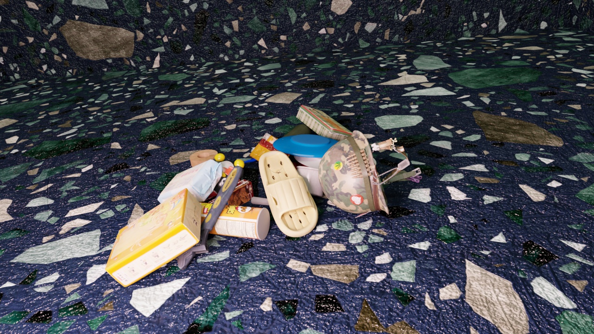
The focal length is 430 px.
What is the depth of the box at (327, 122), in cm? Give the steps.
Endpoints: (299, 106), (345, 138)
True span ≈ 19.3 cm
Span in the image = √((345 - 299)² + (138 - 106)²) = 56 px
Distance from the camera = focal length × true span / span in the image = 430 × 19.3 / 56 = 148.2 cm
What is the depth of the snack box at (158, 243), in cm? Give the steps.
Endpoints: (105, 269), (201, 209)
True span ≈ 24.7 cm
Span in the image = √((201 - 105)² + (269 - 209)²) = 113 px
Distance from the camera = focal length × true span / span in the image = 430 × 24.7 / 113 = 94.0 cm
